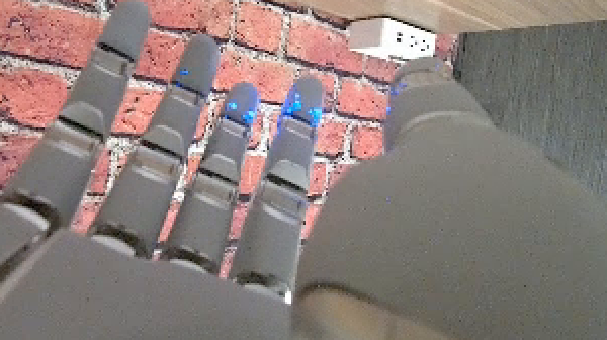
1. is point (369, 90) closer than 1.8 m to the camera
Yes.
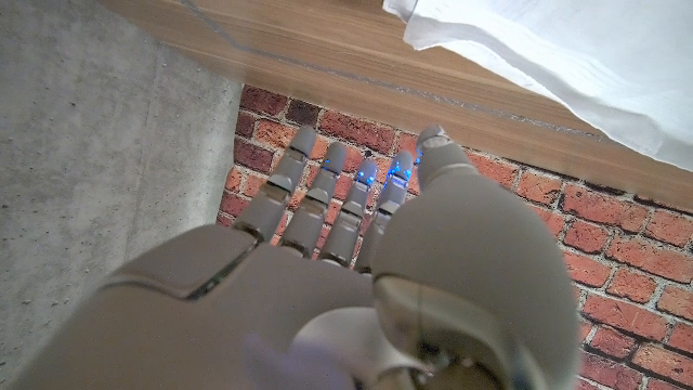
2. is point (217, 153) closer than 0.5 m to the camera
No.
